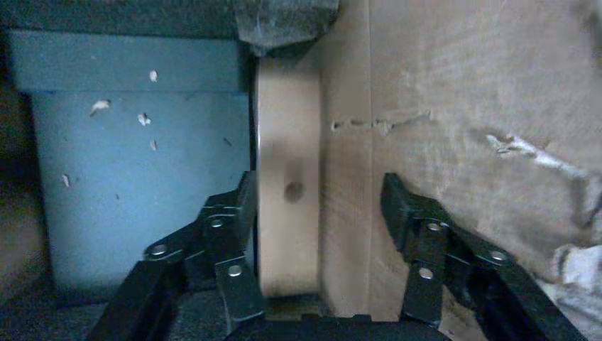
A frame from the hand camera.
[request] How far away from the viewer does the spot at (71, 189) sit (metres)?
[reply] 0.234 m
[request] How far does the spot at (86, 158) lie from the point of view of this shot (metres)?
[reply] 0.232 m
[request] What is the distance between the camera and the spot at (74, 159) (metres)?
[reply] 0.231 m
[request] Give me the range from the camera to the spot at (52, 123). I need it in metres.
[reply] 0.224 m
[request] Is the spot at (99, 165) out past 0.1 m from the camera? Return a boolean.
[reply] true
